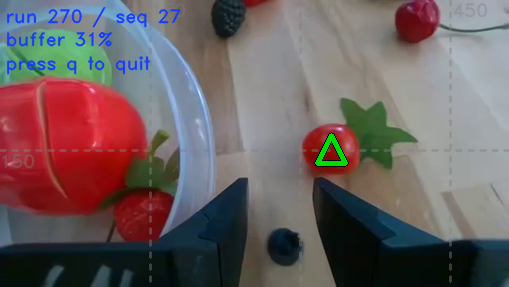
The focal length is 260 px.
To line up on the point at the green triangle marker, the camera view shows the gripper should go up.
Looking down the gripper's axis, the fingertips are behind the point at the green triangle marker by 11 mm.
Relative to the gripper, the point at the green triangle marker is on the right.
